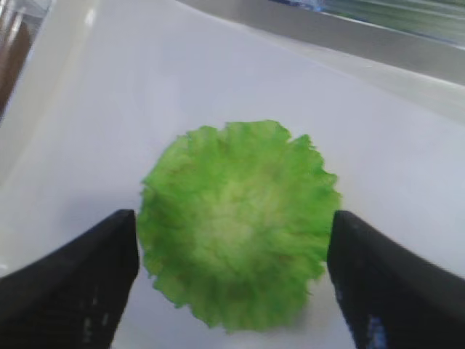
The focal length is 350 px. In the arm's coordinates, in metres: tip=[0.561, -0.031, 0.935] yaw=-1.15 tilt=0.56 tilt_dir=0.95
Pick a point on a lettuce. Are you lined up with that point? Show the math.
Lettuce: pixel (241, 199)
Spot straight below the gripper: (274, 222)
Offset right in the picture ≈ -0.018 m
Offset up in the picture ≈ 0.012 m
Picture right, in the arm's axes = (cos(yaw), sin(yaw)) = (cos(-1.15), sin(-1.15)) = (0.408, -0.913)
Picture up, in the arm's axes = (-sin(yaw), cos(yaw)) = (0.913, 0.408)
Move = offset right × picture right + offset up × picture up = -0.018 × (0.408, -0.913) + 0.012 × (0.913, 0.408) = (0.004, 0.021) m
Target = tip + move = (0.561, -0.031) + (0.004, 0.021) = (0.565, -0.010) m
Distance to move = √(0.004² + 0.021²) = 0.021 m
Lined up (within 0.02 m)? 0.021 ≥ 0.02, so no
